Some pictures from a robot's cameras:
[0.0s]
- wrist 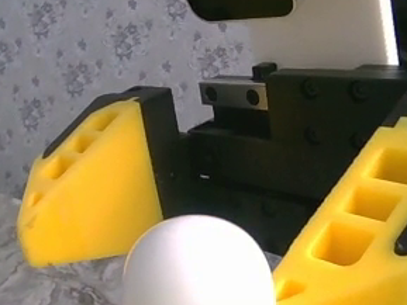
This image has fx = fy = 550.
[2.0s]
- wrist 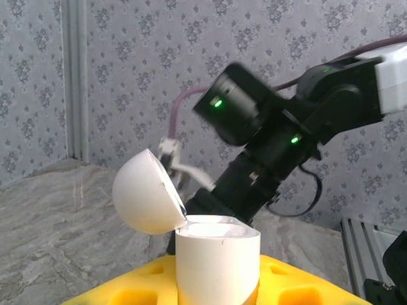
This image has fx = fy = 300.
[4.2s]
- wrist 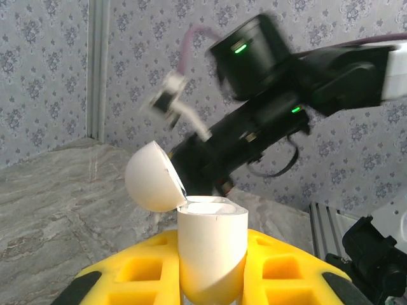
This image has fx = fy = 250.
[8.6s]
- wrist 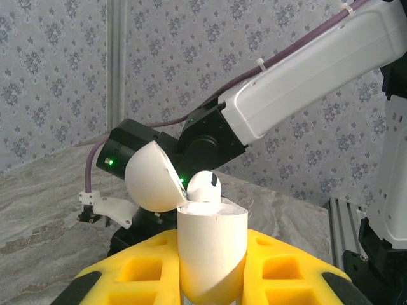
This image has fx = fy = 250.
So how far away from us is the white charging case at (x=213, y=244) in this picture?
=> Around 6.6 cm.
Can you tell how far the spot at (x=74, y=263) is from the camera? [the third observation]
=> Somewhere near 38.6 cm.
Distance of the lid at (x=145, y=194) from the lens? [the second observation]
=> Its depth is about 6.9 cm.
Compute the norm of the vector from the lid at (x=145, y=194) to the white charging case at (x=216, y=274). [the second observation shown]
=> Around 2.4 cm, point to point.
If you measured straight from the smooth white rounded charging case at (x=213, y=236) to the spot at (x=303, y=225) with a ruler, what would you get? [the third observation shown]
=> It's about 60.5 cm.
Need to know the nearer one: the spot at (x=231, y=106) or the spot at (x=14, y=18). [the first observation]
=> The spot at (x=231, y=106) sits closer.
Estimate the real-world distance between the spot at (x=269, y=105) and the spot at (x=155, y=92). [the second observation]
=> 51.8 cm
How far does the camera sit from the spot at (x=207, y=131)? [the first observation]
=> Somewhere near 20.9 cm.
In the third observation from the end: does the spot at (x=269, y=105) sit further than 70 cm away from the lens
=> no
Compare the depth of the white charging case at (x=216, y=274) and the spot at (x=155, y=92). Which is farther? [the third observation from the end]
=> The spot at (x=155, y=92) is further away.
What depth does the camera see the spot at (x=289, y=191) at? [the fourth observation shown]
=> About 73.5 cm.
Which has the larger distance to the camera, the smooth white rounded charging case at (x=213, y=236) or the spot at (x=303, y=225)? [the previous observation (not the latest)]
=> The farther one is the spot at (x=303, y=225).
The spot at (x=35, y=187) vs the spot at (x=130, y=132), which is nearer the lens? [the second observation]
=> Looks like the spot at (x=35, y=187).
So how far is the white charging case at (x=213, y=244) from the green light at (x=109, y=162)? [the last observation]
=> Best guess: 25.0 cm.
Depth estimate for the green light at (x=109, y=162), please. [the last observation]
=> I'd say 28.9 cm.
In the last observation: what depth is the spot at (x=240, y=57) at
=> Roughly 66.2 cm.
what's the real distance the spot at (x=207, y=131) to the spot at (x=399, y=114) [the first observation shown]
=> approx 8.8 cm
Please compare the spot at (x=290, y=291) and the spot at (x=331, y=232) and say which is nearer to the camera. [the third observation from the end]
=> the spot at (x=290, y=291)
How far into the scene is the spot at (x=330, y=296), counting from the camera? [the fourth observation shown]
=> I'd estimate 5.5 cm.
